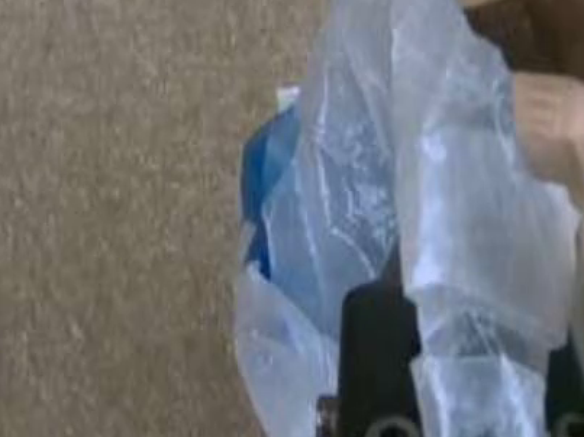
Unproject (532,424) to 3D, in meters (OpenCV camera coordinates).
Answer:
(0.035, 0.023, 0.099)

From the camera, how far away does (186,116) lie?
42.7 centimetres

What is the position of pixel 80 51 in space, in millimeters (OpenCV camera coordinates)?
(-121, -72, 431)

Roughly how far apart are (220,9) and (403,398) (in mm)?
371

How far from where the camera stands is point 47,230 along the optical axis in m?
0.396

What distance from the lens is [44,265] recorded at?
0.390 m

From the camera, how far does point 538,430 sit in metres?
0.100

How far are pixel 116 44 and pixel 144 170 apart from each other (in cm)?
6.3

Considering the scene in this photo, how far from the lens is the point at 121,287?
391 millimetres

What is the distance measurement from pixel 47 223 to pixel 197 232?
0.259 ft

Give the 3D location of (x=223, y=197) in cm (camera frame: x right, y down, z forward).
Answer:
(-3.8, -0.9, 41.5)

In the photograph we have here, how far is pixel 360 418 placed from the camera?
10.7cm

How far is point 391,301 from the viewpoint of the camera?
122mm

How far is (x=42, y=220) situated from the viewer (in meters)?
0.397

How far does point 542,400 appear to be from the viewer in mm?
104
